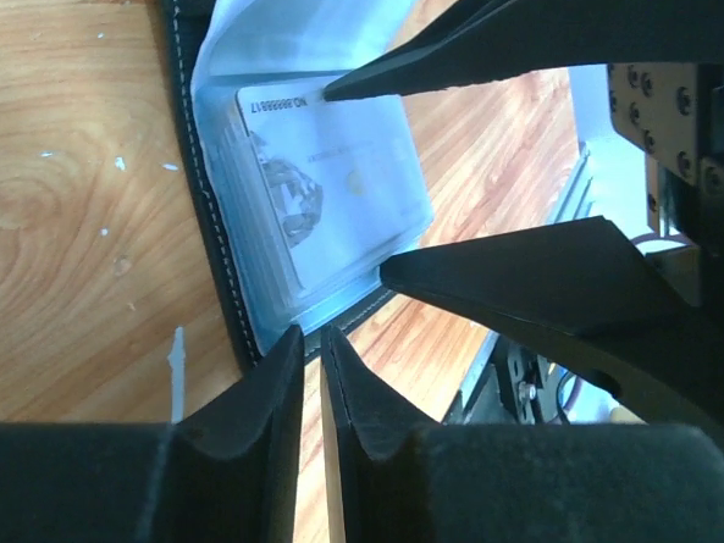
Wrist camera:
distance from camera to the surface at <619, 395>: 13.5 cm
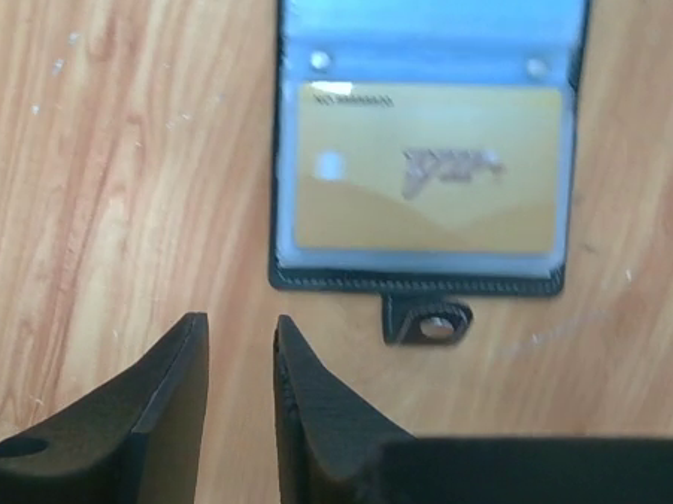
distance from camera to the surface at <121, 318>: 22.6 cm
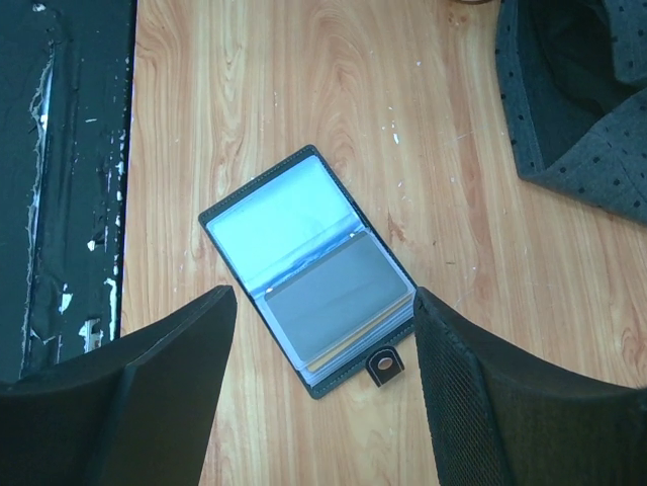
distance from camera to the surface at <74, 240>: 33.2 cm
